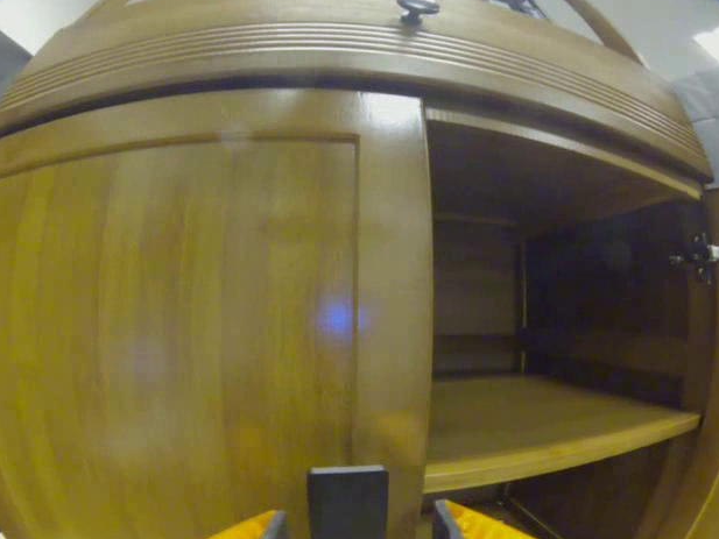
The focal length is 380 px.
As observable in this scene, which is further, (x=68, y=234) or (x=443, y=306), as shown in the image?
(x=443, y=306)

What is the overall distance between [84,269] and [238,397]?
9.8cm

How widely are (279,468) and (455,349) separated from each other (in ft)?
1.413

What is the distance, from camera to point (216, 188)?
5.96 inches

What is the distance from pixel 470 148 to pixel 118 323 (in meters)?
0.240

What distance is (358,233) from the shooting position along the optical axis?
153 millimetres

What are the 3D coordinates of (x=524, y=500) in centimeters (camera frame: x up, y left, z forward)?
(-40.1, -27.3, 44.2)

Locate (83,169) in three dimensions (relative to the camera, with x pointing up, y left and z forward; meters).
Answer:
(0.066, 0.137, 0.145)

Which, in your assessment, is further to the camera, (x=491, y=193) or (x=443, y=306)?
(x=443, y=306)

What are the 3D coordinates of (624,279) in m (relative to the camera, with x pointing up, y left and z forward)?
(0.001, -0.285, 0.331)

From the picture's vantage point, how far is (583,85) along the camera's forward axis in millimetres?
204

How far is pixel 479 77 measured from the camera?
0.614 ft

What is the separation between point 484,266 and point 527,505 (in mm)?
445

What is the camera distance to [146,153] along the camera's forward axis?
15.1 centimetres

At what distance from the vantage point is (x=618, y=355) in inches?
12.86

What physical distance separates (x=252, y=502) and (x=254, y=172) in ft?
0.542

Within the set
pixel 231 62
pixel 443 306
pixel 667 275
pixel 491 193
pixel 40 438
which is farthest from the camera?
pixel 443 306

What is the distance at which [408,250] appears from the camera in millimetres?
154

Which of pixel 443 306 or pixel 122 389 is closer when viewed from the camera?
pixel 122 389

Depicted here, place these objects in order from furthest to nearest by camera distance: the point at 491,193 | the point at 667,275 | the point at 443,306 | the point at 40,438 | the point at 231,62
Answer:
the point at 443,306
the point at 491,193
the point at 667,275
the point at 231,62
the point at 40,438

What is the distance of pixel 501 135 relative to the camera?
0.208m

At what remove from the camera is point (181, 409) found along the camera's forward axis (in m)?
0.132

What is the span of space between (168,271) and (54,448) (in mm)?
122
